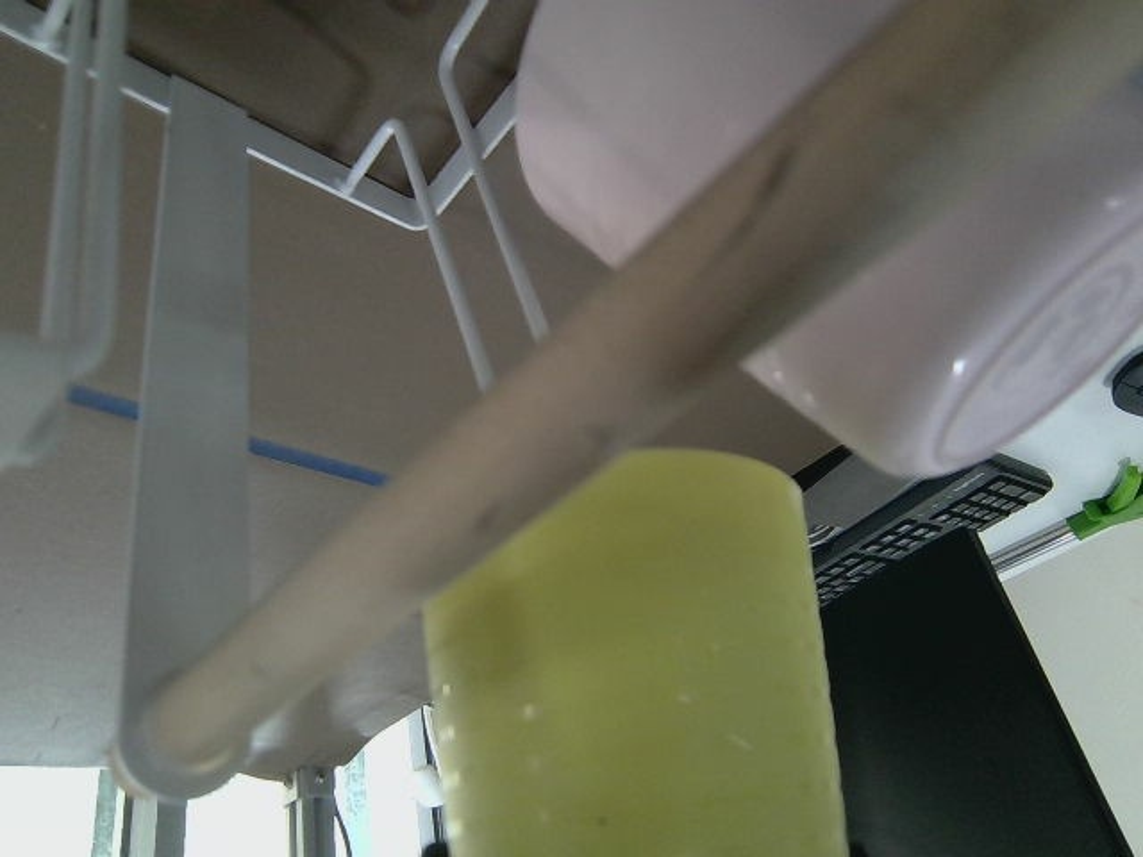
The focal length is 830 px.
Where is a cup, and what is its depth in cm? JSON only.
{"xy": [629, 659], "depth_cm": 12.0}
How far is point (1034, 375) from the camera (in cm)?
11.2
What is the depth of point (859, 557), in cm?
79.9
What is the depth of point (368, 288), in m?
0.28
